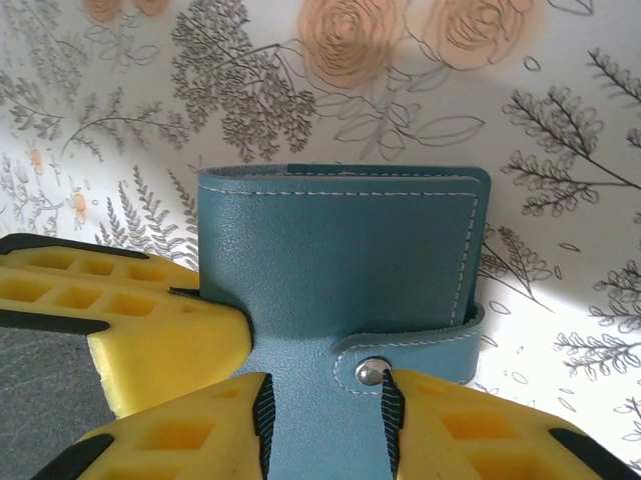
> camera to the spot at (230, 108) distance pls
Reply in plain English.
The depth of the spot at (230, 108) is 0.164 m.
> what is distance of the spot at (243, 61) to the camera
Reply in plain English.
Looking through the camera, the spot at (243, 61) is about 0.155 m away.
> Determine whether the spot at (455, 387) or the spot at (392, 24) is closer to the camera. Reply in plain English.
Checking the spot at (455, 387) against the spot at (392, 24), the one with less depth is the spot at (455, 387).
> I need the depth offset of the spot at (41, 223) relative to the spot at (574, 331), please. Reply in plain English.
Relative to the camera, the spot at (41, 223) is deeper than the spot at (574, 331) by 0.178 m.
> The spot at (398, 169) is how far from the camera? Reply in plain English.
From where the picture was taken, the spot at (398, 169) is about 0.125 m away.
